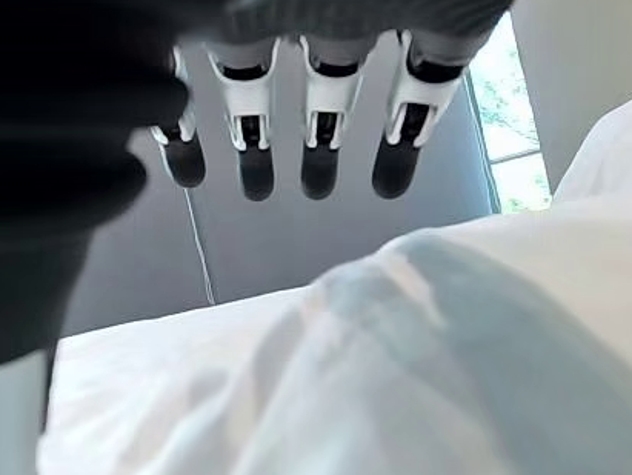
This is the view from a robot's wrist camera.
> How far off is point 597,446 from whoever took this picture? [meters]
About 0.117 m.
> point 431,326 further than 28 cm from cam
No.
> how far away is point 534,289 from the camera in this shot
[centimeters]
Point 534,289 sits about 17.3 cm away.
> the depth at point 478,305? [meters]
Roughly 0.170 m.
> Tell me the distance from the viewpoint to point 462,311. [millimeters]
169 mm.
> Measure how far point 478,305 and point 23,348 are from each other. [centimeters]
Roughly 14.4 cm in a straight line.
